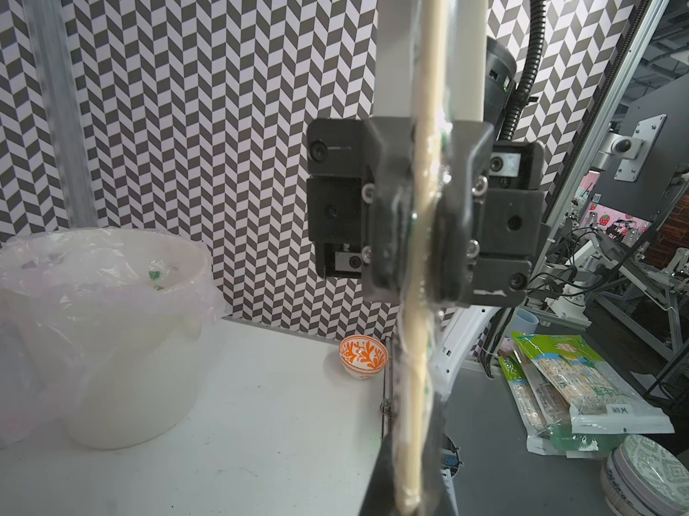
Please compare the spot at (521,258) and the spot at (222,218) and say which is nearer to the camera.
spot at (521,258)
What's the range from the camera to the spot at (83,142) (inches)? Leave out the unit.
26.8
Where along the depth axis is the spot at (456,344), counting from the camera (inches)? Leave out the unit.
16.6
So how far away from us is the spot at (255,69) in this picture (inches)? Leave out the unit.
23.0
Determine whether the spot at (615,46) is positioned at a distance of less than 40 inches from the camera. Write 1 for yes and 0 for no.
1
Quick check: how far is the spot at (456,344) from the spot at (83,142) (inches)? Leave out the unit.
31.5
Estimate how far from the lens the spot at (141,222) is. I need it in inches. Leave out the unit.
28.8
